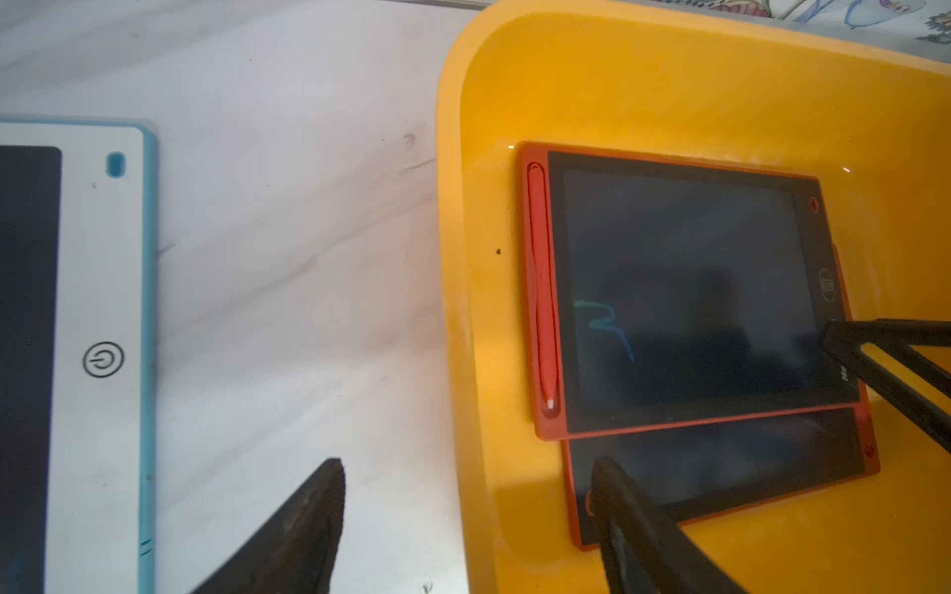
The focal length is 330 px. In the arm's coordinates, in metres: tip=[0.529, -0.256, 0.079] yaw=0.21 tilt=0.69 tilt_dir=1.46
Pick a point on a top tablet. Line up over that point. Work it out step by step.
Top tablet: at (685, 293)
Going straight down, the gripper lands at: (471, 478)
Offset right in the picture ≈ 0.138 m
Offset up in the picture ≈ 0.064 m
Picture right, in the arm's axes = (cos(yaw), sin(yaw)) = (cos(0.21), sin(0.21)) = (0.978, 0.208)
Picture up, in the arm's axes = (-sin(yaw), cos(yaw)) = (-0.208, 0.978)
Move = offset right × picture right + offset up × picture up = 0.138 × (0.978, 0.208) + 0.064 × (-0.208, 0.978) = (0.122, 0.091) m
Goal = tip + move = (0.529, -0.256) + (0.122, 0.091) = (0.651, -0.165) m
Length of the move = √(0.122² + 0.091²) = 0.152 m
Already lined up (within 0.02 m)? 0.152 ≥ 0.02, so no
